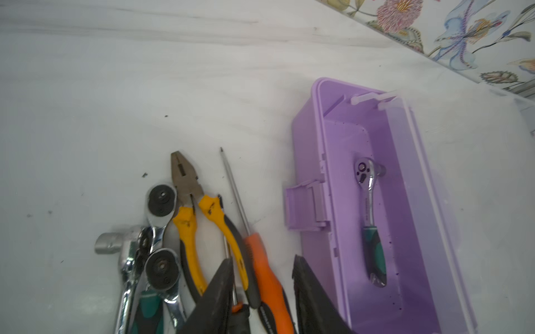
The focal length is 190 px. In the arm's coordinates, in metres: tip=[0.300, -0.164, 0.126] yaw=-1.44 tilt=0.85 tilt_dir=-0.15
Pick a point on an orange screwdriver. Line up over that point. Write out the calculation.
Orange screwdriver: at (274, 310)
Where the gripper would land: (232, 253)
Offset right in the picture ≈ 0.039 m
Offset up in the picture ≈ -0.046 m
Picture right, in the arm's axes = (cos(yaw), sin(yaw)) = (cos(-1.44), sin(-1.44)) = (0.130, -0.991)
Picture up, in the arm's axes = (-sin(yaw), cos(yaw)) = (0.991, 0.130)
Move = offset right × picture right + offset up × picture up = 0.039 × (0.130, -0.991) + (-0.046) × (0.991, 0.130) = (-0.041, -0.045) m
New position = tip + move = (0.300, -0.164) + (-0.041, -0.045) = (0.259, -0.209) m
Distance to move = √((-0.041)² + (-0.045)²) = 0.061 m
Lined up before the move (within 0.02 m)? 0.061 ≥ 0.02, so no
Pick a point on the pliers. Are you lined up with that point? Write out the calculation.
Pliers: at (190, 194)
Where the gripper would land: (232, 253)
Offset right in the picture ≈ -0.045 m
Offset up in the picture ≈ 0.052 m
Picture right, in the arm's axes = (cos(yaw), sin(yaw)) = (cos(-1.44), sin(-1.44)) = (0.130, -0.991)
Picture up, in the arm's axes = (-sin(yaw), cos(yaw)) = (0.991, 0.130)
Move = offset right × picture right + offset up × picture up = -0.045 × (0.130, -0.991) + 0.052 × (0.991, 0.130) = (0.046, 0.051) m
New position = tip + move = (0.300, -0.164) + (0.046, 0.051) = (0.346, -0.113) m
Distance to move = √(0.046² + 0.051²) = 0.069 m
Lined up (within 0.02 m)? 0.069 ≥ 0.02, so no
